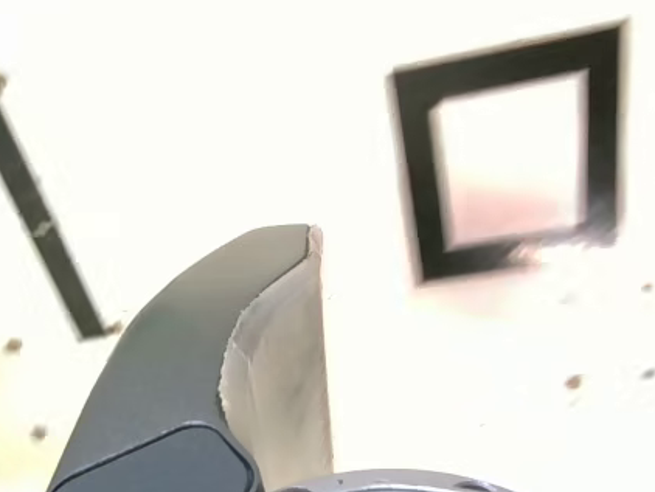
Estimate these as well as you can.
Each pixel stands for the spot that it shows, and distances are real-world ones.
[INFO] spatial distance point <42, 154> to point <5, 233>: 5.0 cm
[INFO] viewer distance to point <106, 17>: 25.6 cm
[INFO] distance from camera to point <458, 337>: 32.1 cm
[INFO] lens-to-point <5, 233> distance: 30.2 cm
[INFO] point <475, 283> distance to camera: 30.6 cm
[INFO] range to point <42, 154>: 28.3 cm
